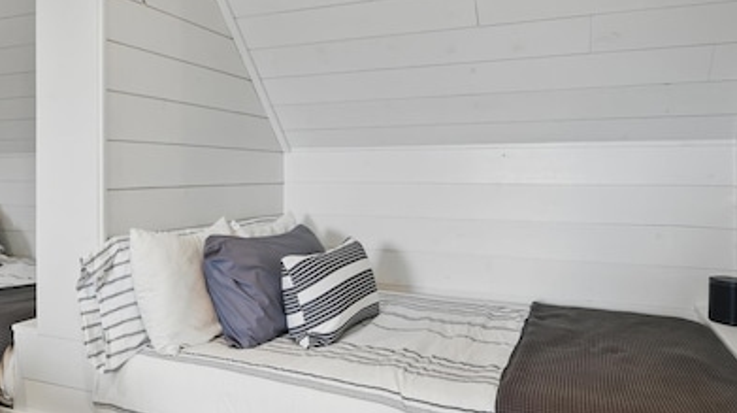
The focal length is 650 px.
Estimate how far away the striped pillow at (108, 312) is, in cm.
181.0
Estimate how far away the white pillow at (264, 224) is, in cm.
252.7
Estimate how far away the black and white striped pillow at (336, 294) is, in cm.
192.7
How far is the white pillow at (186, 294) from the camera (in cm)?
180.7
